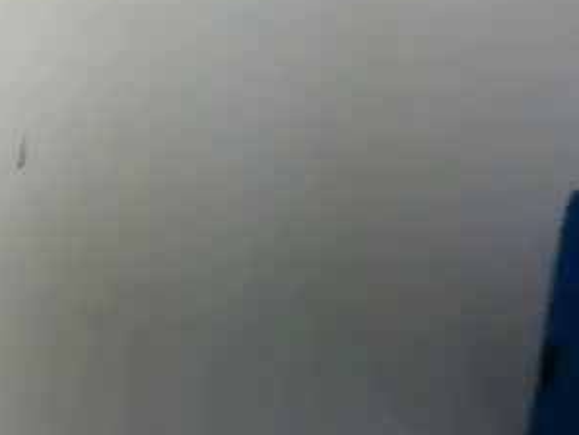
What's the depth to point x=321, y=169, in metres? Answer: 0.223m or so.
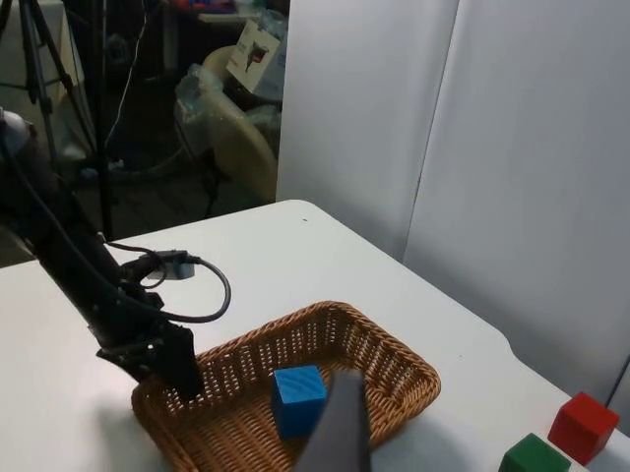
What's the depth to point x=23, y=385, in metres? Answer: 0.676m or so.
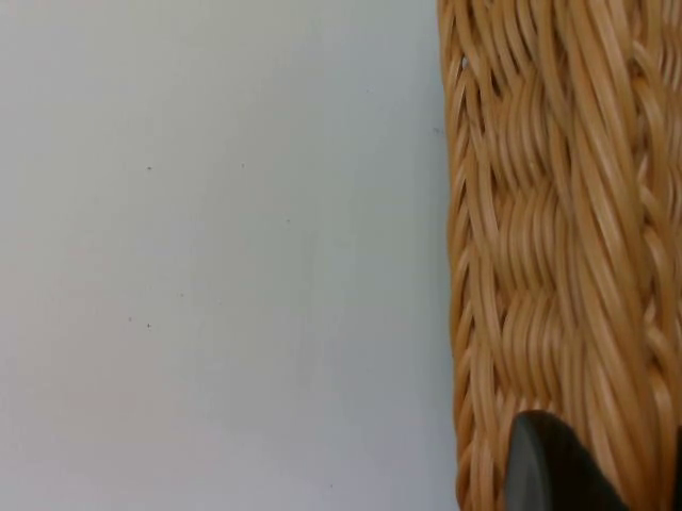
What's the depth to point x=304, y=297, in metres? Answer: 0.281m or so.
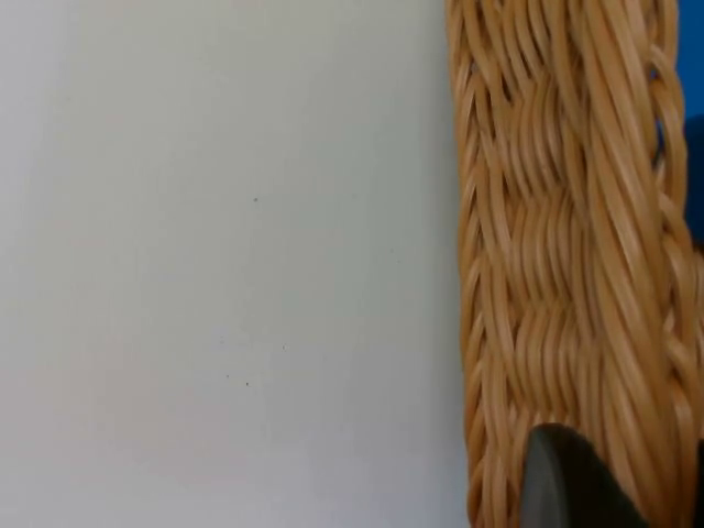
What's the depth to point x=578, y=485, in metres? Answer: 0.090m or so.
